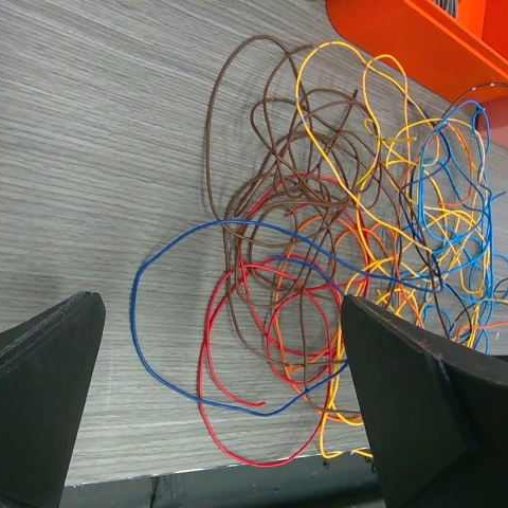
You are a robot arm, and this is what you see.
the orange tray seen at (x=499, y=39) lateral side relative to the gripper ... right
the orange tray seen at (x=499, y=39) along-axis offset from the fingertips (inches) ... 11.6
